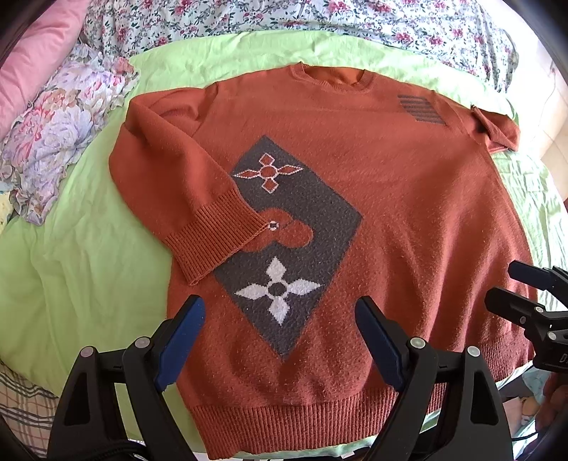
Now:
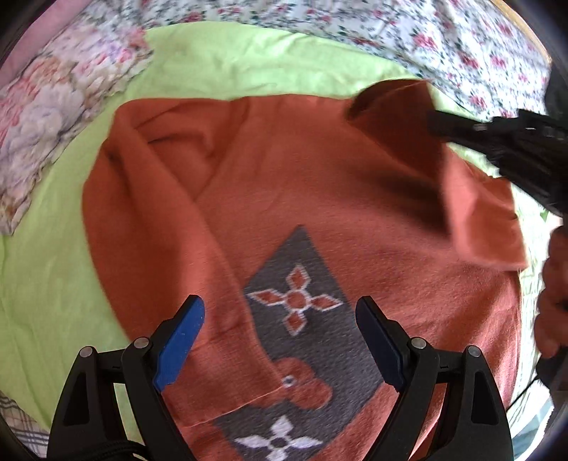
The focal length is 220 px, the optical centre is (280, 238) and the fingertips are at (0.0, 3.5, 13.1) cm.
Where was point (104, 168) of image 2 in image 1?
[126, 138]
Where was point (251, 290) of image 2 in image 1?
[235, 173]
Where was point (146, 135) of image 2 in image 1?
[154, 112]
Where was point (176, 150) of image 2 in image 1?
[174, 117]
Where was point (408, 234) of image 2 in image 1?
[350, 127]
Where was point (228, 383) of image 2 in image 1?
[224, 231]
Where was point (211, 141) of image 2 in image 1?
[196, 110]
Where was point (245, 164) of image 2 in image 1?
[221, 113]
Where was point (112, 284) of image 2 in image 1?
[136, 202]
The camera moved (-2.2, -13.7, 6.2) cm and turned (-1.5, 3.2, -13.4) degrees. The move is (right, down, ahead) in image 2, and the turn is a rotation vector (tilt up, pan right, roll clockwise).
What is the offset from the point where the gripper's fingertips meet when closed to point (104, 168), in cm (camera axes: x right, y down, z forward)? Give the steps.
Same point in image 1: (126, 138)
Lens distortion: too large to triangulate
Depth ≈ 15.6 cm
Right of the camera ≈ -17.4 cm
Down from the camera ≈ -6.9 cm
Offset = (right, down, depth) - fingertips = (-17.4, -6.9, 15.6) - (0.0, 3.5, 13.1) = (-17.4, -10.4, 2.5) cm
Is that point where the fingertips would close? no
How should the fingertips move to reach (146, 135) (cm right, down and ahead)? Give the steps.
Same point in image 1: (154, 112)
Lens distortion: too large to triangulate
Depth ≈ 17.3 cm
Right of the camera ≈ -13.5 cm
Down from the camera ≈ -10.3 cm
Offset = (right, down, depth) - fingertips = (-13.5, -10.3, 17.3) - (0.0, 3.5, 13.1) = (-13.5, -13.8, 4.2) cm
Is that point where the fingertips would close? no
